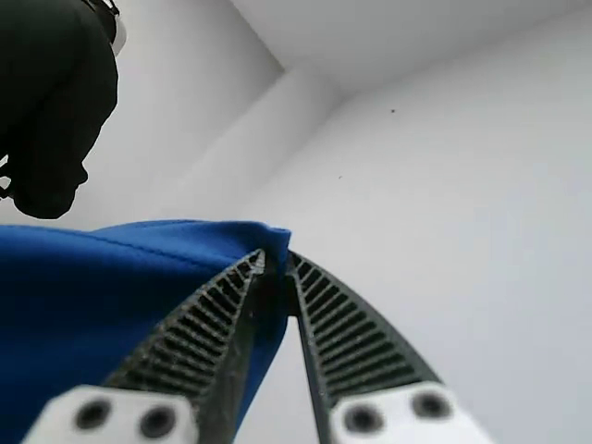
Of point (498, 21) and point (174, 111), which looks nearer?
point (498, 21)

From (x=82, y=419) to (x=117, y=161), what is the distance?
131.7 cm

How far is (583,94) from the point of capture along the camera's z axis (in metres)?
0.53

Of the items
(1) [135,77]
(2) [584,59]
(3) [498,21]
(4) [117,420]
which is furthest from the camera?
(1) [135,77]

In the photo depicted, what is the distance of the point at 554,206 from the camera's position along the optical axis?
16.98 inches

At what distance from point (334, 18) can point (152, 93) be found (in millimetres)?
598

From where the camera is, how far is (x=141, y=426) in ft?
0.24

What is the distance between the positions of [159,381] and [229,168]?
129.2 centimetres

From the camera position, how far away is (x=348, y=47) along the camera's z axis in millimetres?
1116

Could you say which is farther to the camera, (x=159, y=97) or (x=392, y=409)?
(x=159, y=97)

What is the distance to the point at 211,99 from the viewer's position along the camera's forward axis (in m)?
1.37

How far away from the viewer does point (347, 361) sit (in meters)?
0.09

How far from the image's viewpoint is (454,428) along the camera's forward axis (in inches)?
2.80

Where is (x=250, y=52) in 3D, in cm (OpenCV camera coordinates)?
(-13.7, -54.4, 140.5)

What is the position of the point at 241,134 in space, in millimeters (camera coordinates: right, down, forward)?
(-160, -261, 1357)

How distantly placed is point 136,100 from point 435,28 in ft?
2.85

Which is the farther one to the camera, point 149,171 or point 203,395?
point 149,171

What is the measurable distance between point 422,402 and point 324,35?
3.894 ft

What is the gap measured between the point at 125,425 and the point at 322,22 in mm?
1176

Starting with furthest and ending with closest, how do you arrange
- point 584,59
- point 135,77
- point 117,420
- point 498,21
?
1. point 135,77
2. point 498,21
3. point 584,59
4. point 117,420

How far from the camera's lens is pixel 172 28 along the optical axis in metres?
1.29

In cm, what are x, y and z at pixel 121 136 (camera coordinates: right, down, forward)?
(-51.4, -23.9, 127.8)

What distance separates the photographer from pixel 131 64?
1.26 m
